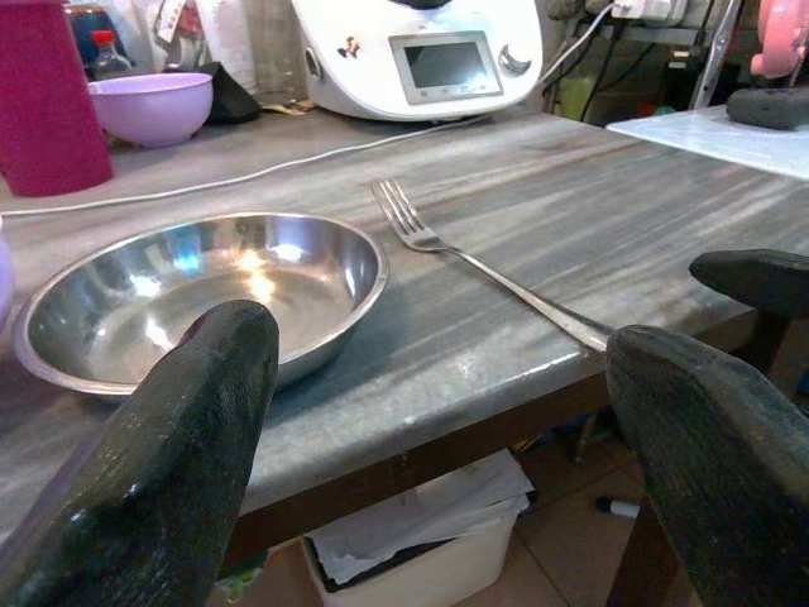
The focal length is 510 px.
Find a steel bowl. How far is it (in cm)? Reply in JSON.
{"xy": [190, 297], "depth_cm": 27.1}
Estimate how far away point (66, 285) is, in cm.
23.9
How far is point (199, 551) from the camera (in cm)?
6.6
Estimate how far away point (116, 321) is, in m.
0.248
